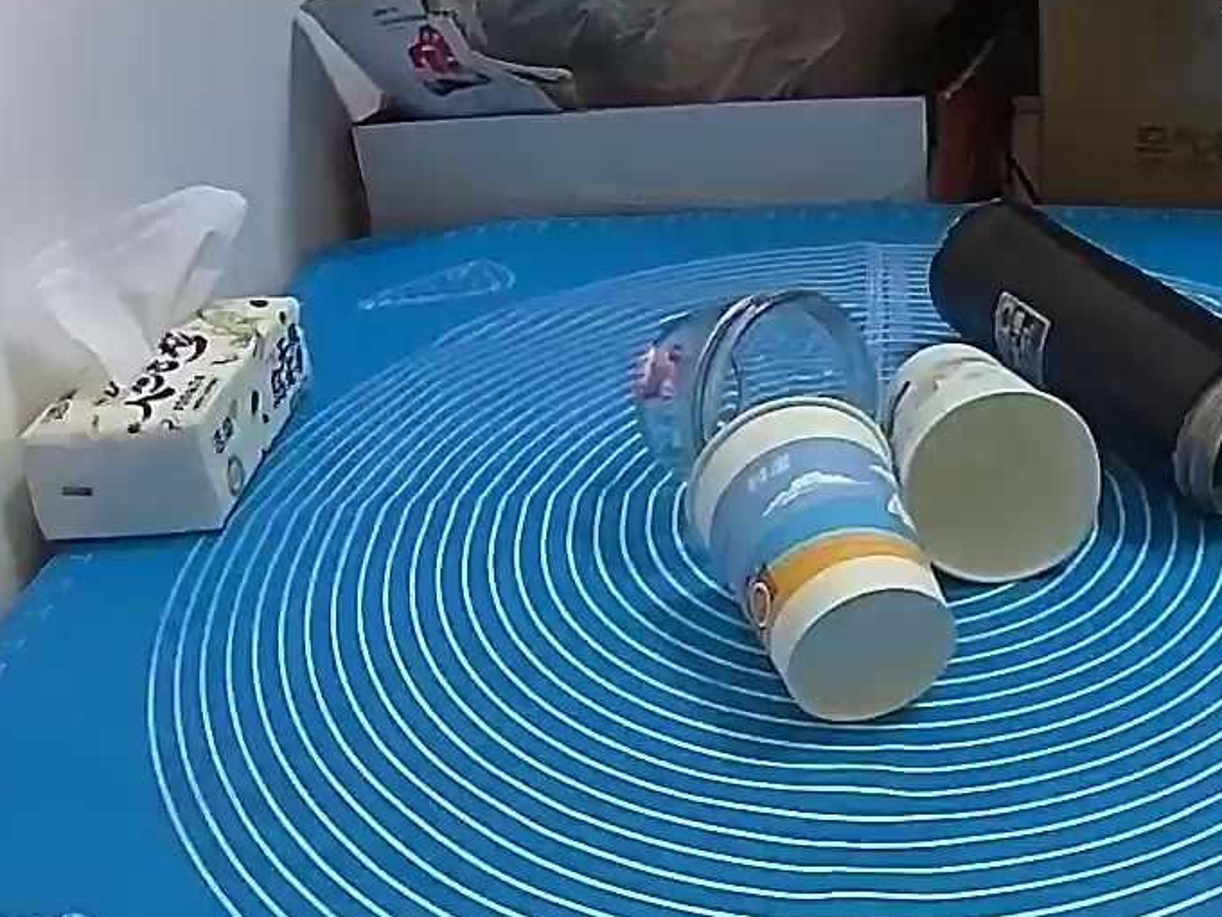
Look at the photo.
In a mirrored, selfie-style preview of this shot, which way from the black flask is the white paper cup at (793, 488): right or left?
[A] right
[B] left
Answer:
[A] right
Would a gripper starting at the right edge of the image have less or more risk of hitting the black flask than one at the left edge?
[A] less
[B] more
Answer:
[B] more
